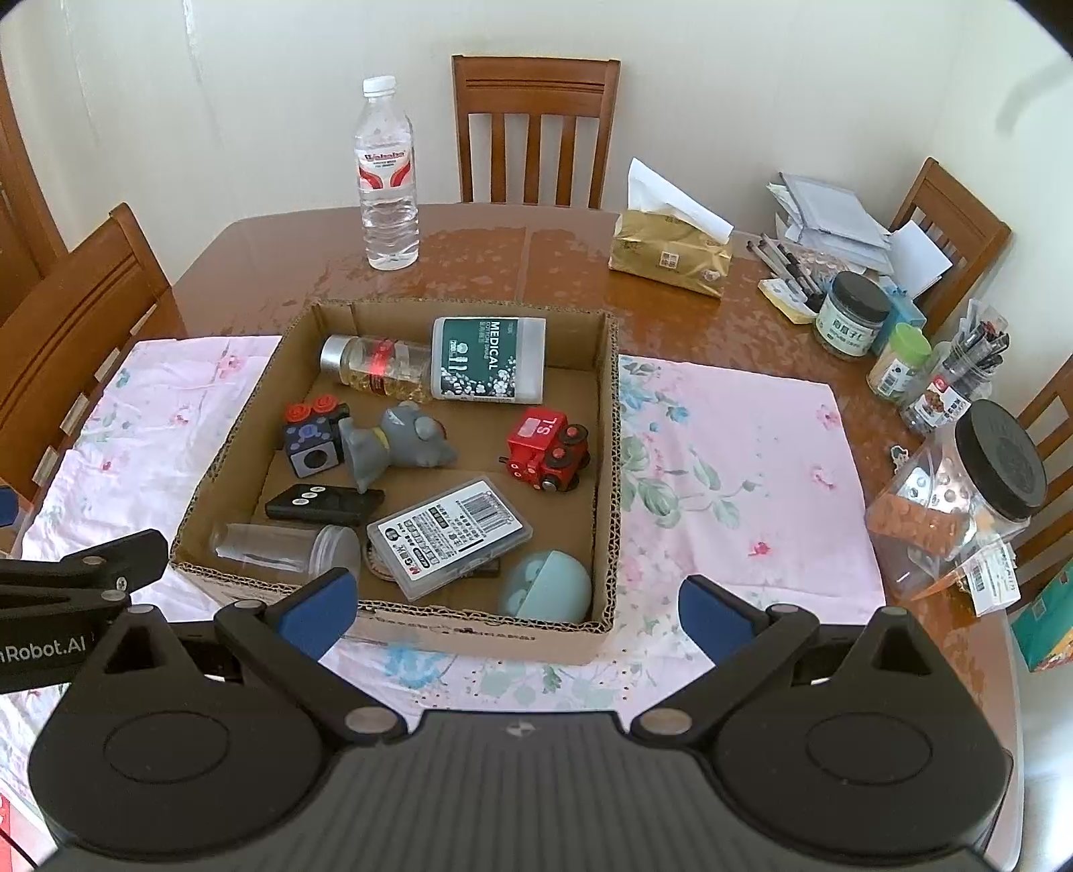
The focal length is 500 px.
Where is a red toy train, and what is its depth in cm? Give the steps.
Position in the image: (549, 449)
Edges: (530, 484), (565, 417)
Size in the image = √((565 - 530)² + (484 - 417)²) = 76 px
Physical size ≈ 5.2 cm
Distance from the camera = focal length × physical size / size in the image = 500 × 5.2 / 76 = 34.2 cm
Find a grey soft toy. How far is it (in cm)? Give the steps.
Position in the image: (408, 437)
Edges: (345, 458), (441, 425)
Size in the image = √((441 - 345)² + (458 - 425)²) = 102 px
Physical size ≈ 6.7 cm
Distance from the camera = focal length × physical size / size in the image = 500 × 6.7 / 102 = 32.8 cm
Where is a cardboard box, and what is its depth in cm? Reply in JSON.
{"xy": [456, 619], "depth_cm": 22.4}
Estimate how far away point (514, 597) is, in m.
0.28
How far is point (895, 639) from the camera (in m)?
0.07
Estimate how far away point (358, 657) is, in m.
0.28
